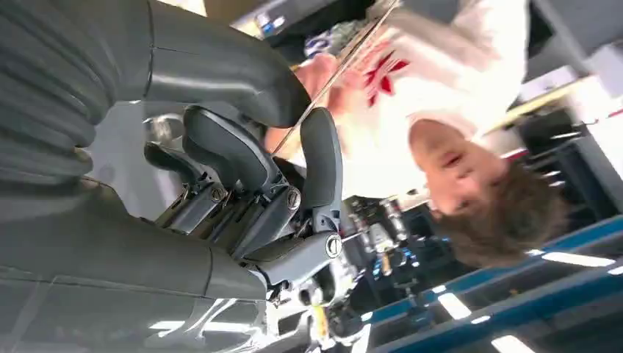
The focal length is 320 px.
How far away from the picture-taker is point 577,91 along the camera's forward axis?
7.739ft

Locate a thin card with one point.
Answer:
(333, 81)

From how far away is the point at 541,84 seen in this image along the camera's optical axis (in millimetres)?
2310

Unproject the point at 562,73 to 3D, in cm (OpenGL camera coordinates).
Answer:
(181.6, 76.1, -228.0)

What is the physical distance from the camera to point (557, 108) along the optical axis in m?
2.51

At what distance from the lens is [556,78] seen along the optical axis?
2287 millimetres

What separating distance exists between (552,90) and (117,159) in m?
2.82

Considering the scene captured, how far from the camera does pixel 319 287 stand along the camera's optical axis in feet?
6.04

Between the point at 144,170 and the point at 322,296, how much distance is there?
1.16 meters

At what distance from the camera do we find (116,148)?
1.42 m

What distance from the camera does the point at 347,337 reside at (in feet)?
6.60

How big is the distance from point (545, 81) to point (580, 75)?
22.3 centimetres

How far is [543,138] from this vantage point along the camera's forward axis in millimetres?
2646

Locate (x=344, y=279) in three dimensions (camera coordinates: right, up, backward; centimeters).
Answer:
(20.4, -61.5, -195.3)
